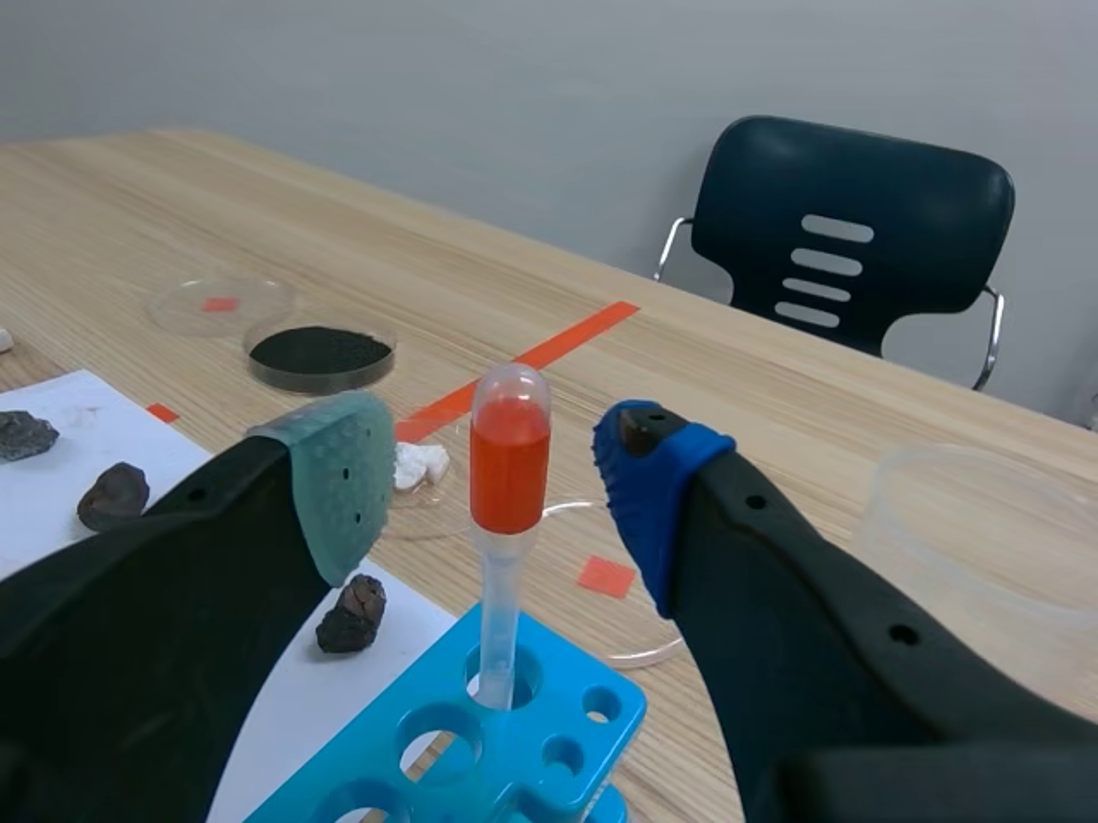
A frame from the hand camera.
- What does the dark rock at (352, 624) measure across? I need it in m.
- About 0.017 meters across.
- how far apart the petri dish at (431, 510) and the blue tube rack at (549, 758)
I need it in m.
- Straight line: 0.174 meters.
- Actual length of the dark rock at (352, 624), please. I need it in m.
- 0.029 meters or so.
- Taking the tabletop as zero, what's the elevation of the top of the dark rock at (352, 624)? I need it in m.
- It reaches 0.022 meters.
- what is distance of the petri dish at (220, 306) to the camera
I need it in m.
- The camera is 0.454 meters from the petri dish at (220, 306).
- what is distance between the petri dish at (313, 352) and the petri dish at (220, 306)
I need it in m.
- Somewhere around 0.096 meters.
